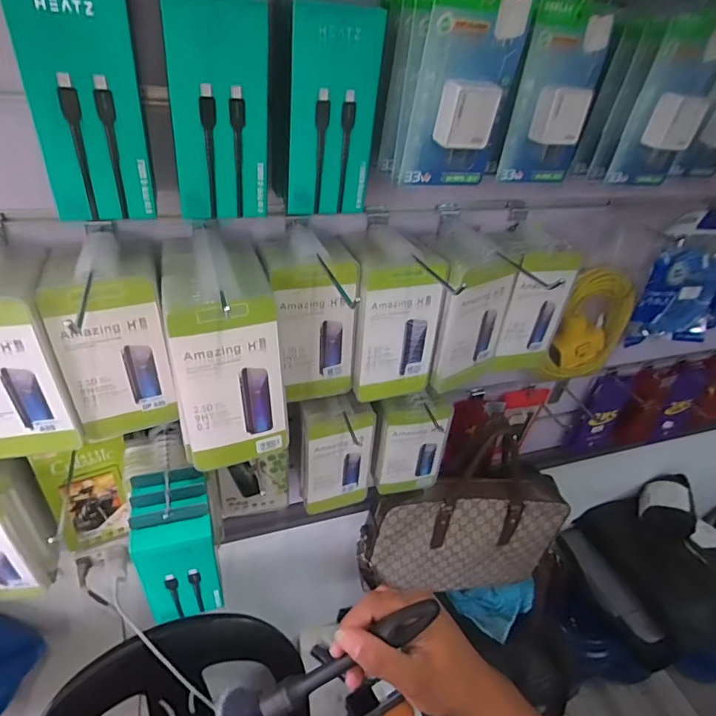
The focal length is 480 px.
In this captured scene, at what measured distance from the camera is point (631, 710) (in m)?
1.381

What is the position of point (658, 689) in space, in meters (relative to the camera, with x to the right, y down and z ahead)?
(0.880, 0.969, 1.400)

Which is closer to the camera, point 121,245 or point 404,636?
point 404,636

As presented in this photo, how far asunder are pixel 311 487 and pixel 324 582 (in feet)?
1.533

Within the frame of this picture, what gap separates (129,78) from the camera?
0.329 meters

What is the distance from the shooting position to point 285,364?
0.506 metres

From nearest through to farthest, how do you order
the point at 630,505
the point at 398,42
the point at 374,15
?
the point at 374,15
the point at 398,42
the point at 630,505

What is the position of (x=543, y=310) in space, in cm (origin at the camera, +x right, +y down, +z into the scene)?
(23.4, -6.0, 60.3)

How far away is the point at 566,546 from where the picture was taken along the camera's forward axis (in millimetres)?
1187

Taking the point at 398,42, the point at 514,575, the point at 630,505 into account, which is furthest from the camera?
the point at 630,505

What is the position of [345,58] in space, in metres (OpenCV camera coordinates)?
(-0.010, -0.227, 0.362)

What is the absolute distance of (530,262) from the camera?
532 mm

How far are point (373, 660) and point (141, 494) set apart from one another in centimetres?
27.0

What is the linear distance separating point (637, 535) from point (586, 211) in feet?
3.080

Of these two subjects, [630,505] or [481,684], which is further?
[630,505]

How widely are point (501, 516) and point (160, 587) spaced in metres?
0.575

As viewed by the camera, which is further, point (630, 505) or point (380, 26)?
point (630, 505)

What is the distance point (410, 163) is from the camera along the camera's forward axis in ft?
1.333

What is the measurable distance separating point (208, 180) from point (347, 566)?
853mm

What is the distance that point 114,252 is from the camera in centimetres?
43.6

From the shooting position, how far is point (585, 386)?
33.18 inches

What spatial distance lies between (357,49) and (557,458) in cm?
89.4

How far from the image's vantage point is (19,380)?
399 mm
